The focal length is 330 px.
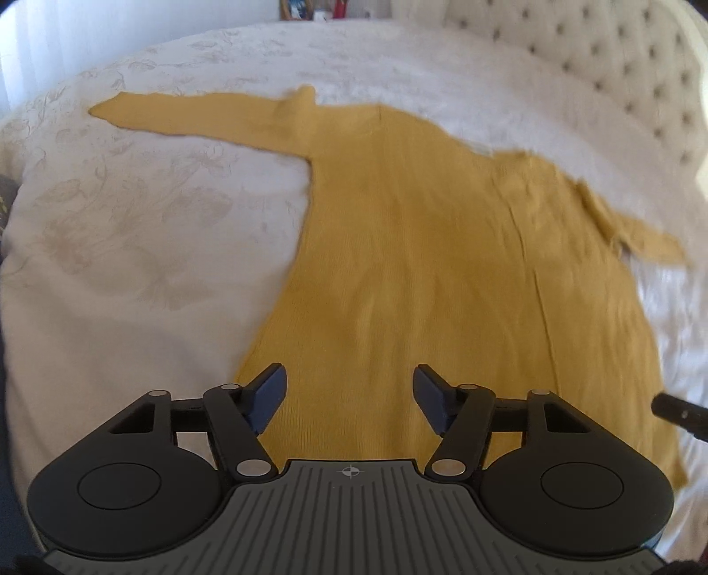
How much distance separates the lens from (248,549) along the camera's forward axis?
0.127ft

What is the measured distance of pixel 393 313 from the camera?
0.21m

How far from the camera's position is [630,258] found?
32.6cm

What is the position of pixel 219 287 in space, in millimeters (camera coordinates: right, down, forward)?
(-84, -5, 201)

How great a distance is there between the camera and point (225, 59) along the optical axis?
47.1cm

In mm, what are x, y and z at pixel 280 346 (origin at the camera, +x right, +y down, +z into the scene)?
(-40, 29, 186)

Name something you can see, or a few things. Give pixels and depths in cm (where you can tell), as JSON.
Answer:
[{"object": "tufted headboard", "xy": [620, 66]}, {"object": "mustard-yellow sweater", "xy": [421, 265], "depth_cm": 24.0}, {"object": "white floral bedspread", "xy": [132, 265], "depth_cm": 19.5}]

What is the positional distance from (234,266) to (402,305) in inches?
4.53

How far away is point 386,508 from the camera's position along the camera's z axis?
50mm

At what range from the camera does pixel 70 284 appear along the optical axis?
173 mm

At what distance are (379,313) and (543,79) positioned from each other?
1.05m

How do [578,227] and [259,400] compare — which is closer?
[259,400]

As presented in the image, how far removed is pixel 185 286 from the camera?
7.68 inches

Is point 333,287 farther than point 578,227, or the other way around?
point 578,227

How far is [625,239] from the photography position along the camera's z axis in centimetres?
34.1

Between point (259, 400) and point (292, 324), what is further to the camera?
point (292, 324)

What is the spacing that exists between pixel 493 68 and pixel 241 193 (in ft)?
3.05

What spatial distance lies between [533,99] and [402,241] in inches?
31.05
